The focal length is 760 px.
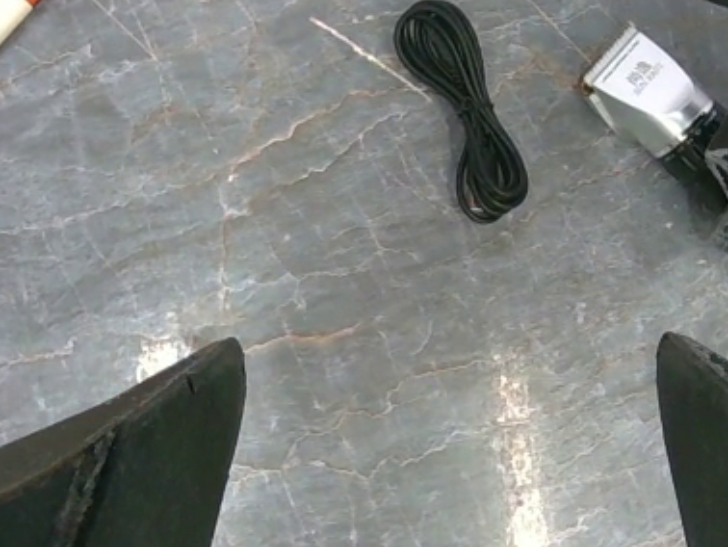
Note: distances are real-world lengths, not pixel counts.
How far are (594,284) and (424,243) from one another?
8.8cm

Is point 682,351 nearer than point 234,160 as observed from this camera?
Yes

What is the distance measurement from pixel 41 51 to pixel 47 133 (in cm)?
3.8

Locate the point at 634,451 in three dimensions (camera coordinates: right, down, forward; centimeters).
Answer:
(13.4, 8.9, 36.3)

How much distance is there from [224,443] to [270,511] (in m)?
0.22

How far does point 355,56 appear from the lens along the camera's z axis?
36.8cm

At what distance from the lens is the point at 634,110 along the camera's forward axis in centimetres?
34.8

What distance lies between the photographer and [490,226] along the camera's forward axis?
1.202 feet

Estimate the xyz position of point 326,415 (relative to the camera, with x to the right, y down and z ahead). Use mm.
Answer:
(-16, 65, 351)

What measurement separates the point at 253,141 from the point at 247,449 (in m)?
0.14

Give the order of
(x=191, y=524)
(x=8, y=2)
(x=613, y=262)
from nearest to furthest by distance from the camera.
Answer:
(x=191, y=524), (x=8, y=2), (x=613, y=262)

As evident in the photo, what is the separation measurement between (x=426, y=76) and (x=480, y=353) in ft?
0.44

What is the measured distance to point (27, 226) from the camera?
0.35 metres

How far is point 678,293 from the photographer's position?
37.3 cm

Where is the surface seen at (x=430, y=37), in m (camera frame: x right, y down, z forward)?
(0.032, -0.112, 0.356)

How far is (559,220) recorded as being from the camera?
1.215 ft

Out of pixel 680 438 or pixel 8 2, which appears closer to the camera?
pixel 680 438

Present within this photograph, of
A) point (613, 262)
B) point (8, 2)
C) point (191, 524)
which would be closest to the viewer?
point (191, 524)

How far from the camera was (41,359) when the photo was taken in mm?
343

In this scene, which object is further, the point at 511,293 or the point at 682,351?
the point at 511,293

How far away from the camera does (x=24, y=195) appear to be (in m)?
0.35

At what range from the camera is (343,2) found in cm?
37.0

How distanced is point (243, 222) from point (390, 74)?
0.330ft
